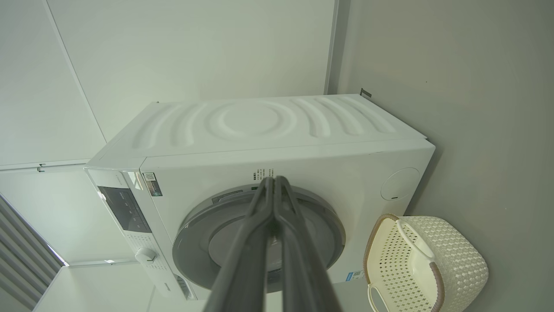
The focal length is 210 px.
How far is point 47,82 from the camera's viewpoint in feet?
2.440

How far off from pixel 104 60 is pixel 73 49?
0.096 metres

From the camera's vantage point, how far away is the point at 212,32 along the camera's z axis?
31.03 inches

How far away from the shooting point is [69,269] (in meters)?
1.201

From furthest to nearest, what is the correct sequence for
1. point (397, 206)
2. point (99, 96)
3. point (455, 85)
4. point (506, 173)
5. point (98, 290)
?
1. point (98, 290)
2. point (99, 96)
3. point (397, 206)
4. point (455, 85)
5. point (506, 173)

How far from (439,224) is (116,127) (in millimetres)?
1127

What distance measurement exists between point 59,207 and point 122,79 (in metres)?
0.746

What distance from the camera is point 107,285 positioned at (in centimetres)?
117.5

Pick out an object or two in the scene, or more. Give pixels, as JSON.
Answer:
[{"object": "machine", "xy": [260, 121]}]

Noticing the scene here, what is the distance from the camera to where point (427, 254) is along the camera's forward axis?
15.39 inches

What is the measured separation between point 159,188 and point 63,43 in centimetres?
74.0

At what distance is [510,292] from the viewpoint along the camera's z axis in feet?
1.184

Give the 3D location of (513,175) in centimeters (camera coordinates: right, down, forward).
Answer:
(39.8, 3.3, 34.2)

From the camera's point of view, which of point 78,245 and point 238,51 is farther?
point 78,245

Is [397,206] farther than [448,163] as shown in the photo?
Yes

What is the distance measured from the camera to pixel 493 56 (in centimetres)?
34.8

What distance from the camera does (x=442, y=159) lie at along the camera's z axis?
469 mm

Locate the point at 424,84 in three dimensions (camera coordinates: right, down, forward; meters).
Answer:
(0.348, -0.165, 0.492)
